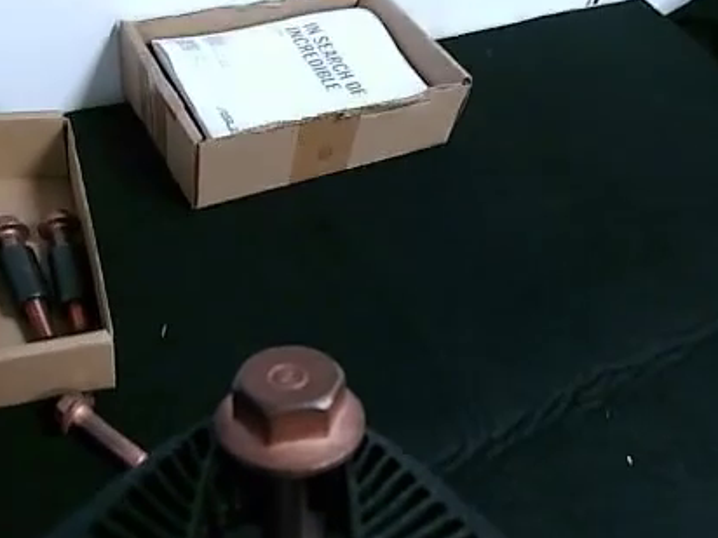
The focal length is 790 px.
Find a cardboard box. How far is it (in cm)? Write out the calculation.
Pixel: (283, 154)
Edge pixels: (141, 118), (459, 66)
Size in pixels = √((459 − 141)² + (118 − 66)²) = 322 px
Actual size ≈ 19.7 cm
Distance = focal length × actual size ÷ size in pixels = 790 × 19.7 ÷ 322 = 48.3 cm
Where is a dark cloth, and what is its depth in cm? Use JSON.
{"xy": [553, 296], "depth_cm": 45.3}
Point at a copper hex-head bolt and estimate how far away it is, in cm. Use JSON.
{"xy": [290, 420], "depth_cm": 10.9}
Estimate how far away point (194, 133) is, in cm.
41.0
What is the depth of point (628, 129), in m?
0.565
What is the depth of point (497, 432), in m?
0.391
